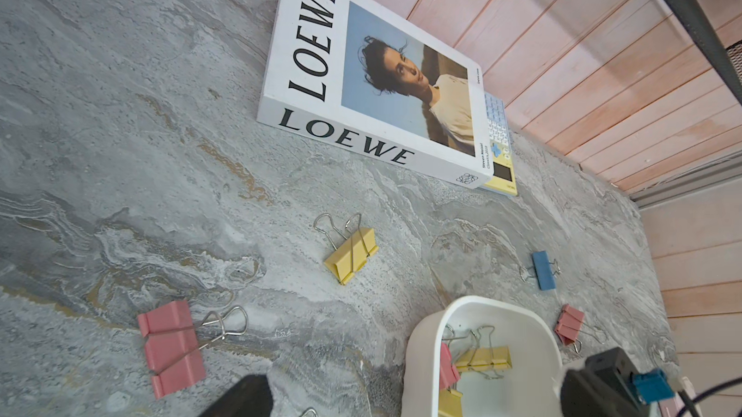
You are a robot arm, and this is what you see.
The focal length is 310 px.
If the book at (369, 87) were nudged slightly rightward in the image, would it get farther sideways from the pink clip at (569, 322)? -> No.
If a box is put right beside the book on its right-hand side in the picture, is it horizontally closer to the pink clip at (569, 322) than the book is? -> Yes.
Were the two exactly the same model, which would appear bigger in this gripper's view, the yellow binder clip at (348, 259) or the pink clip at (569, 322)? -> The yellow binder clip.
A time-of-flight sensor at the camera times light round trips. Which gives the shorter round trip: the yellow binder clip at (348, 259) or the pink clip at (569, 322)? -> The yellow binder clip.
